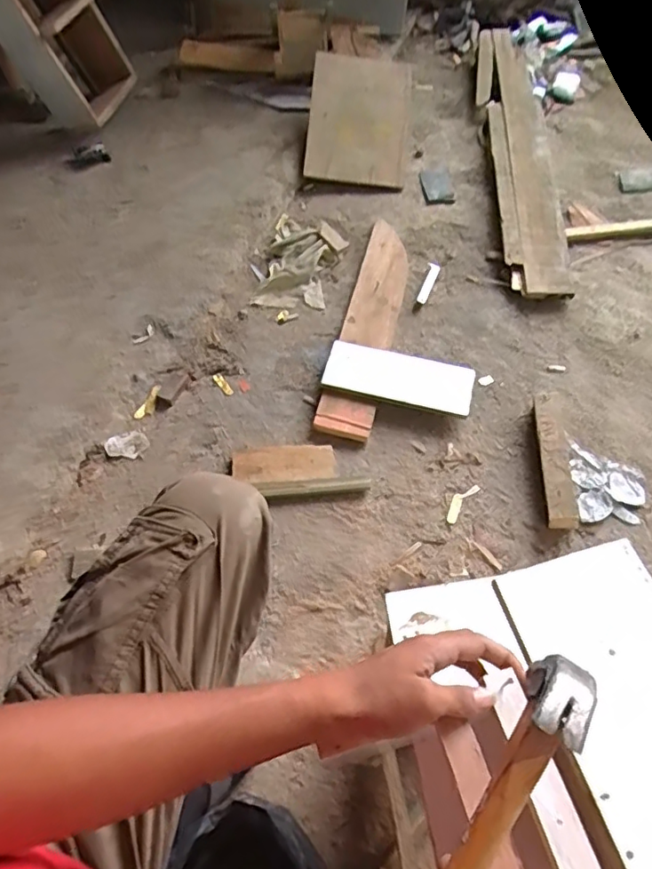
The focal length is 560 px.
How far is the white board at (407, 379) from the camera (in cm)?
101.7
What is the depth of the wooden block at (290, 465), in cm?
95.0
